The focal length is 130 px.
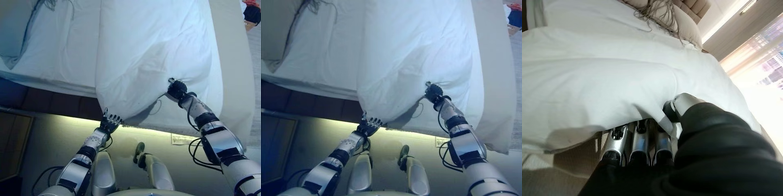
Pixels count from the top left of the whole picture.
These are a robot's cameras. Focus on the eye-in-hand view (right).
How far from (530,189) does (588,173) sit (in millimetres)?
80

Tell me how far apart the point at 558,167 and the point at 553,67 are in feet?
0.61

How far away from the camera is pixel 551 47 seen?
10.56 inches

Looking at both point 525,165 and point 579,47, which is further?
point 579,47

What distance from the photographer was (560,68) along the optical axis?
25.6 centimetres

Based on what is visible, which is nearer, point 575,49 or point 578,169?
point 578,169

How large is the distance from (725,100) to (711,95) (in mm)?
166

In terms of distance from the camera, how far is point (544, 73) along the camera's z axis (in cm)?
24.0

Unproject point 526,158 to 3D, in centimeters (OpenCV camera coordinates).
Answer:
(-20.1, 9.2, 19.7)

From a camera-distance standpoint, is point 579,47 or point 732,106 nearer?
point 579,47

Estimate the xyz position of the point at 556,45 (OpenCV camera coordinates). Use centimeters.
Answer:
(-21.7, -12.5, 28.3)

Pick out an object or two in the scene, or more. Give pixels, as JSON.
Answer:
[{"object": "cloth", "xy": [603, 89]}]

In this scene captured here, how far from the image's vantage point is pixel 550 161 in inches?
8.24

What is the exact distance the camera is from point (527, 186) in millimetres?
181

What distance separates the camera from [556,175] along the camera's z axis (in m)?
0.20

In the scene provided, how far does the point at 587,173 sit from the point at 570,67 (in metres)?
0.21

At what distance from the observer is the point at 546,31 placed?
0.30 meters

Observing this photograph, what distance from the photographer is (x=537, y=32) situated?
0.931ft
